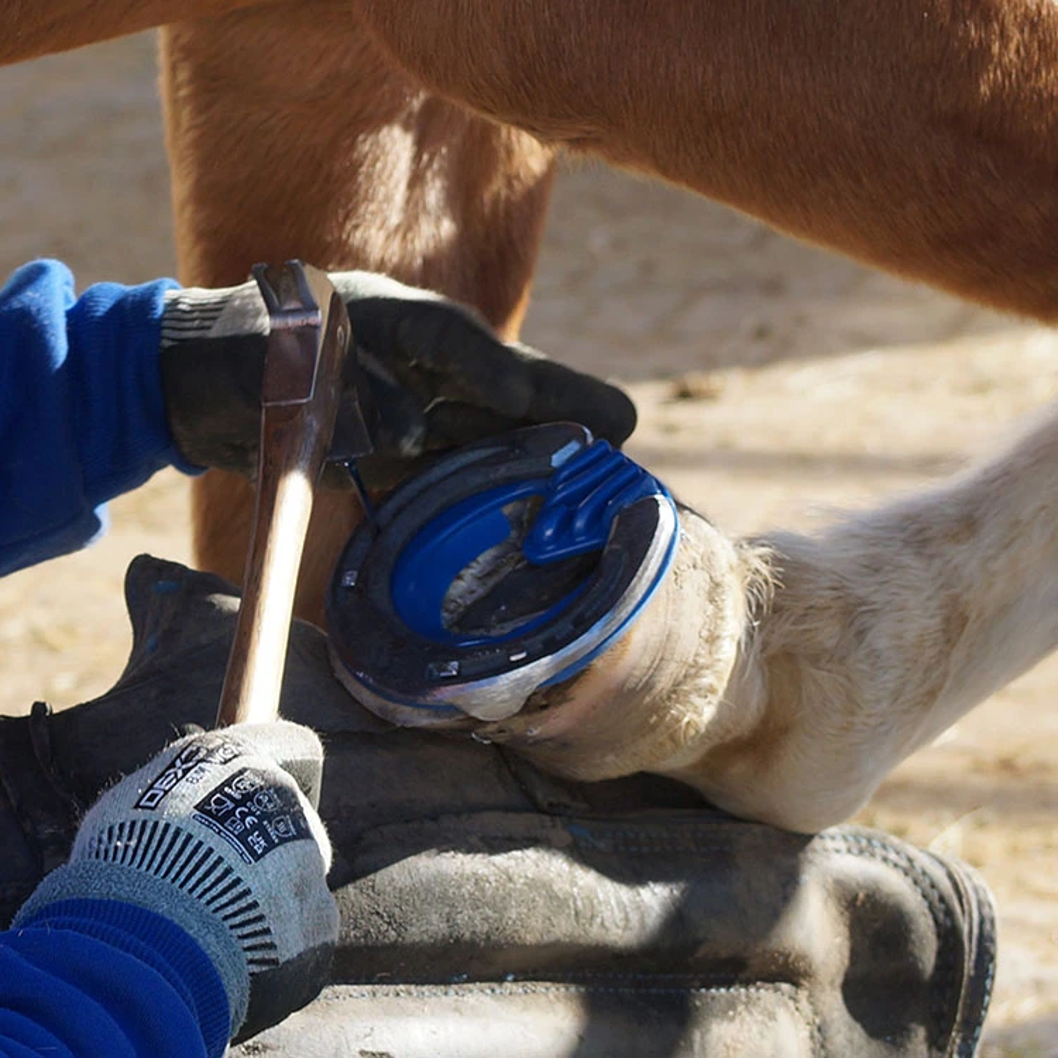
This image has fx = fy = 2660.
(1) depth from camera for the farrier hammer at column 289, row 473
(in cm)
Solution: 97.4
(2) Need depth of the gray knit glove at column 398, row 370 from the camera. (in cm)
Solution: 106.7
